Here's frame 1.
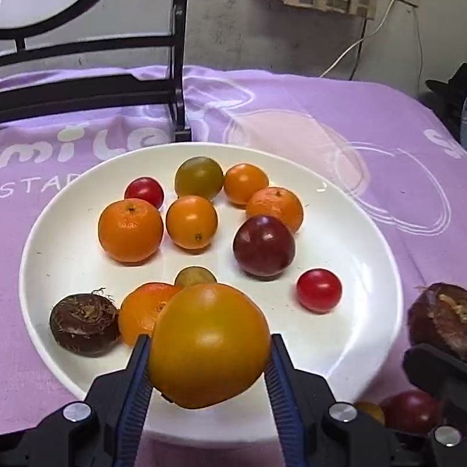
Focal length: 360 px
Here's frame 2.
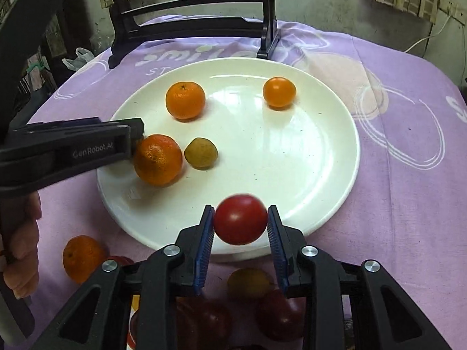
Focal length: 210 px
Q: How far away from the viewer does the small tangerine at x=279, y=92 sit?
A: 22.1 cm
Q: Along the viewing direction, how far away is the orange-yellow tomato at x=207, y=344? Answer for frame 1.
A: 9.8 cm
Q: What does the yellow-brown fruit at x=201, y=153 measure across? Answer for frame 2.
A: 2.9 cm
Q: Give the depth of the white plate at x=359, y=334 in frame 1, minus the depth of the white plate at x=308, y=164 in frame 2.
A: 3.0 cm
